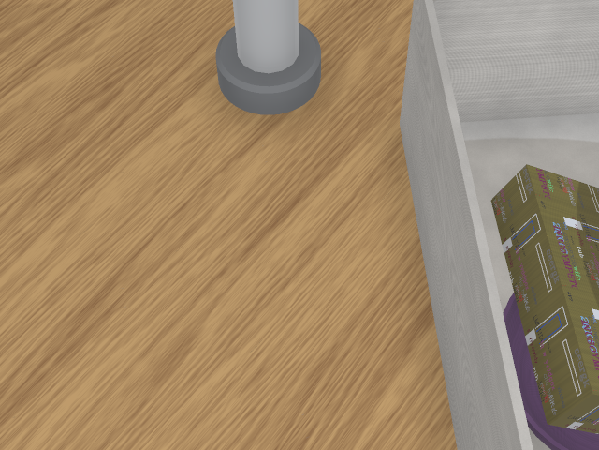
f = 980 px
in the picture how much farther away the spot at <417, 186> is than the box at <593, 311> 17.4 cm
which one closer to camera, the spot at <65, 442> or the spot at <154, 215>? the spot at <65, 442>
Check which of the spot at <551, 334> and the spot at <274, 37> is farther from the camera. the spot at <274, 37>
Is the spot at <291, 29> nearer than 46 cm to the camera or not? no
If I'm looking through this camera, how far away is the spot at <189, 207>? 77.5 cm
Estimate the true distance between the spot at <154, 215> and the box at <593, 311>. 35.4 cm
